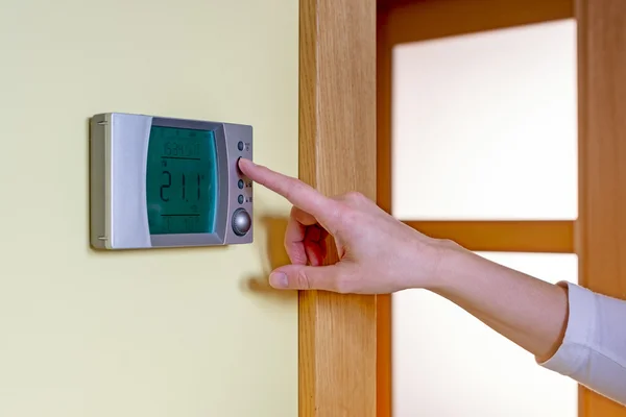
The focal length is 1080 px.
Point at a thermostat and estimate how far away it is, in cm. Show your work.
Position in the image: (167, 181)
Endpoints: (92, 175), (250, 190)
Span in the image = √((250 − 92)² + (190 − 175)²) = 159 px
Actual span ≈ 12.3 cm
Distance from the camera = focal length × actual span / span in the image = 1080 × 12.3 / 159 = 83.5 cm
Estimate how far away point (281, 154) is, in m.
0.97
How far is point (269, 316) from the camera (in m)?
0.95
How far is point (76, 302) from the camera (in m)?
0.80
